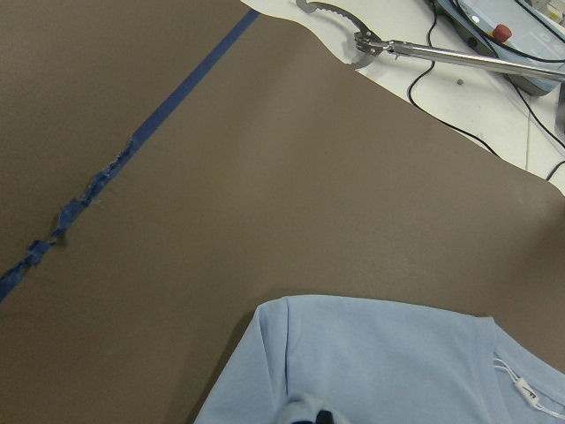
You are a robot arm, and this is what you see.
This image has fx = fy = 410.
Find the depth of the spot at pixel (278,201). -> 29.6 cm.
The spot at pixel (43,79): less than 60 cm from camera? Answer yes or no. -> Yes.
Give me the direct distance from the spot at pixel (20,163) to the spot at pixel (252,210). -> 14.5 cm.
